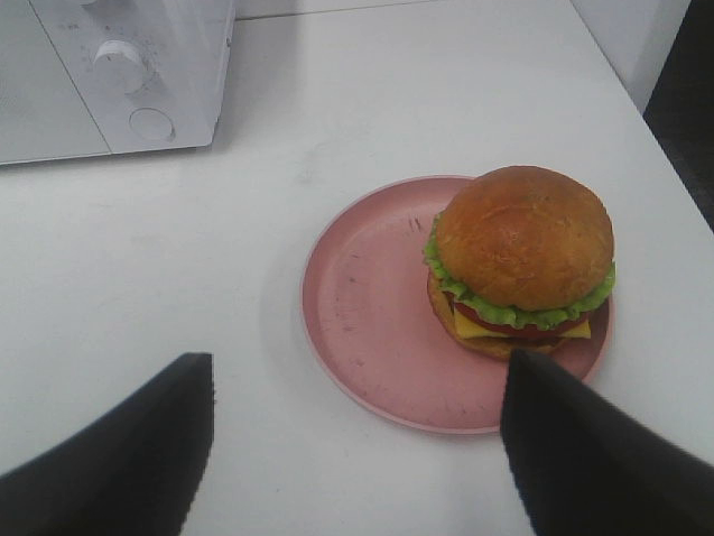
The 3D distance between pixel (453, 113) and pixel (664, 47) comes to seven inches.
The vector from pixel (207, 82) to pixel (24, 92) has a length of six inches.
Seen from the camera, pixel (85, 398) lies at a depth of fifteen inches.
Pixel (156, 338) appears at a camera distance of sixteen inches.
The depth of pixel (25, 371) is fifteen inches.
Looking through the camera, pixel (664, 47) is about nineteen inches away.
